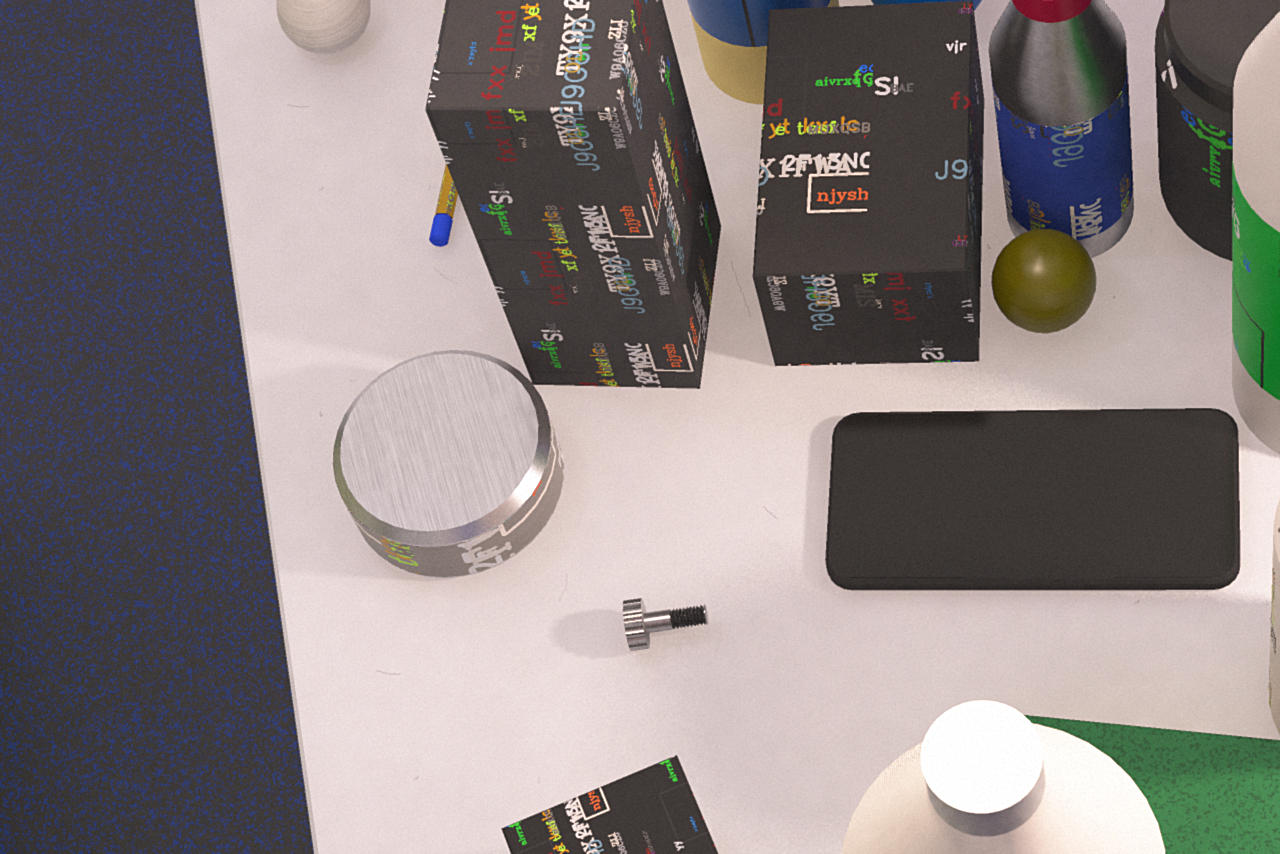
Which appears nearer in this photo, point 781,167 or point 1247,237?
point 1247,237

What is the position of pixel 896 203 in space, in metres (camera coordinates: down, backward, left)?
(-0.083, -1.127, -0.096)

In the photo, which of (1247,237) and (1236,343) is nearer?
(1247,237)

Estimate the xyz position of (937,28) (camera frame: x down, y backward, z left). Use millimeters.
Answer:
(-153, -1163, -114)

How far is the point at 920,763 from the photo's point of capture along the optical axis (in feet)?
2.625

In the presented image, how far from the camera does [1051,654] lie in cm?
110.1

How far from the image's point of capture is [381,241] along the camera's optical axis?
1.241 metres

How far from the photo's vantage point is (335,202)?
4.115 feet

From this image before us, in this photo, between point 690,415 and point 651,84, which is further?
point 690,415

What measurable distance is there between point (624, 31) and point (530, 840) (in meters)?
0.276

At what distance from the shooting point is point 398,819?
1112mm

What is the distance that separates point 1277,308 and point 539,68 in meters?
0.266

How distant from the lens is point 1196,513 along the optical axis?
1110 millimetres

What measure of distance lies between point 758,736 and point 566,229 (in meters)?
0.197

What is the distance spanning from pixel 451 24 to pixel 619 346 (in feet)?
0.542

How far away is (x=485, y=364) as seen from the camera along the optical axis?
116.1cm

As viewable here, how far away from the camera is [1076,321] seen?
3.779 ft
